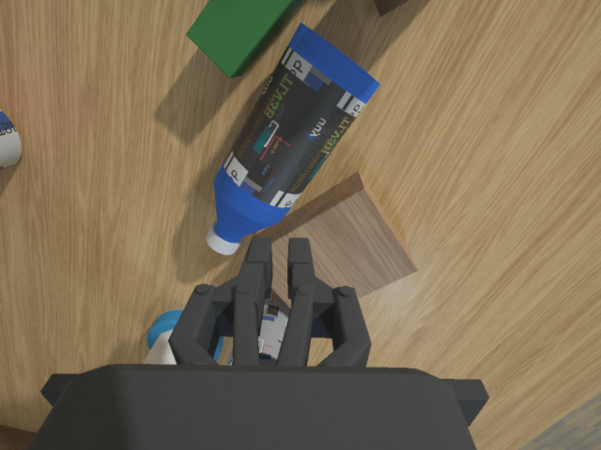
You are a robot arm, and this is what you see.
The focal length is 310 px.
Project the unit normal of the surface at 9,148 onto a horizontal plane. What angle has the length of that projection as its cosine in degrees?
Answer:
0 deg.
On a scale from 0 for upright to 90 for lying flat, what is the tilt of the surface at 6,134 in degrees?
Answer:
0 deg.
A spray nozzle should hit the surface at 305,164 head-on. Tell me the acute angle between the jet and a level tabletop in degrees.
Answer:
55 deg.
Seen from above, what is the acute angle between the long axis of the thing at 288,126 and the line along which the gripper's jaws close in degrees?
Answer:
58 deg.
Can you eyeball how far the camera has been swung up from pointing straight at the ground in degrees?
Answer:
29 deg.
